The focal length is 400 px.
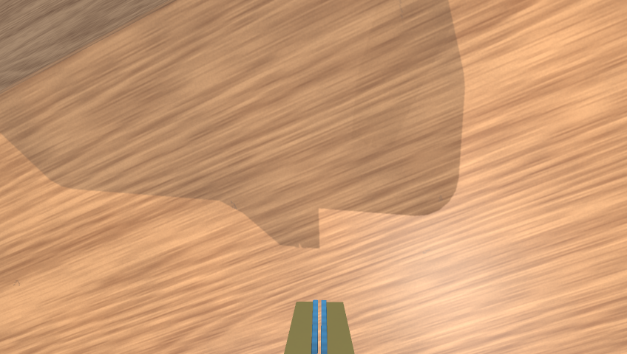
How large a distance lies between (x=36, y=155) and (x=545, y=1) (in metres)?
0.214

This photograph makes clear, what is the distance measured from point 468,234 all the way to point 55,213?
182 mm

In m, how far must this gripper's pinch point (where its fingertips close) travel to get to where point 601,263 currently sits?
0.117

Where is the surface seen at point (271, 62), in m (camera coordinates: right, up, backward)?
(-0.016, 0.045, -0.157)

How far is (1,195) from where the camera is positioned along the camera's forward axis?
184 millimetres

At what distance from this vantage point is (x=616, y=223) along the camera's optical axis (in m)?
0.158

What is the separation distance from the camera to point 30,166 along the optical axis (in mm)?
179

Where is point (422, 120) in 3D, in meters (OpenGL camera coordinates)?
(0.042, 0.022, -0.157)

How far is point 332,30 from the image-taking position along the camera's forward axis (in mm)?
152

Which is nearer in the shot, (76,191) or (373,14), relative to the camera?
(373,14)

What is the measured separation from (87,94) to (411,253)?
0.496 feet

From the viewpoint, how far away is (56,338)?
0.199 meters

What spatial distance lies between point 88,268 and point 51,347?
0.170ft

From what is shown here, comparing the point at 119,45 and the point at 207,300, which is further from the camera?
the point at 207,300

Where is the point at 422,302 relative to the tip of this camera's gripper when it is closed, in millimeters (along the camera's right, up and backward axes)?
(45, -5, -34)

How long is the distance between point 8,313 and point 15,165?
77mm

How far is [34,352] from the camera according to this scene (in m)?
0.203

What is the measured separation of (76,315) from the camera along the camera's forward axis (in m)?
0.195

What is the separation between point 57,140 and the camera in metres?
0.175

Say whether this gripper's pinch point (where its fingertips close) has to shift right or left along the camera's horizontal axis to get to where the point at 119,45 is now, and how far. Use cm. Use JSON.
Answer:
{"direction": "left", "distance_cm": 8.0}

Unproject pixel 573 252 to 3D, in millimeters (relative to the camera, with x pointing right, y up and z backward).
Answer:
(105, -31, -163)

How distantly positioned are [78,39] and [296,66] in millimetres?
1124

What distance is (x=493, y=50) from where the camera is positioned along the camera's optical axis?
0.486 ft
